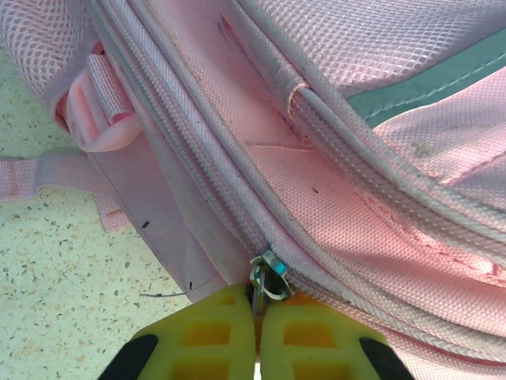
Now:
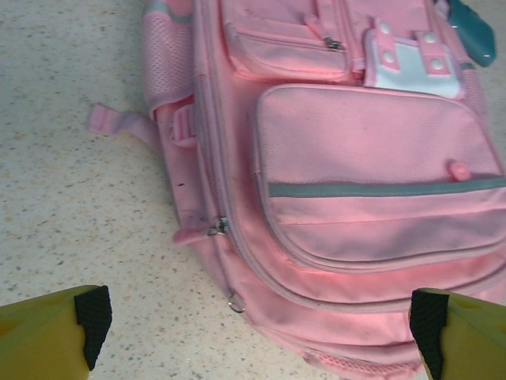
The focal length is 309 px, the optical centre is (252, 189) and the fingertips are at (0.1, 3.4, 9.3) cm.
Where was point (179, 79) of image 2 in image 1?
[68, 40]
